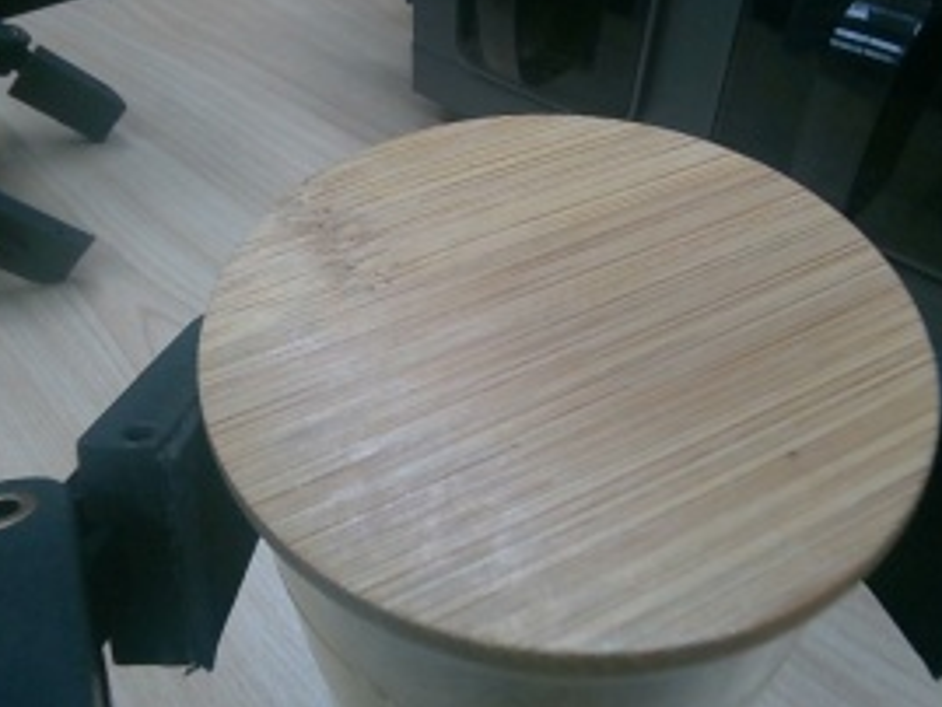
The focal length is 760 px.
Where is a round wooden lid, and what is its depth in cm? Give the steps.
Position in the image: (569, 390)
Endpoints: (200, 356), (936, 423)
Apparent size = sqrt((936 - 200)**2 + (423 - 356)**2) = 739 px
Physical size ~ 6.5 cm
Distance from the camera = focal length * physical size / apparent size = 760 * 6.5 / 739 = 6.7 cm
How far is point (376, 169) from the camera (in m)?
0.09
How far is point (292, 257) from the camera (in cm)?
7.9
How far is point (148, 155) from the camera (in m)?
0.29
